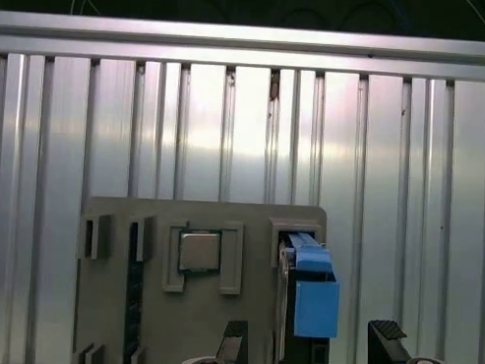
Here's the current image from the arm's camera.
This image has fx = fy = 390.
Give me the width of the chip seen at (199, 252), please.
About 3.3 centimetres, judging by the image.
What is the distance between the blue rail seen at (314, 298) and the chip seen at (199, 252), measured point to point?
~16.4 centimetres
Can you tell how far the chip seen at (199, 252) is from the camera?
The depth is 32.5 centimetres.
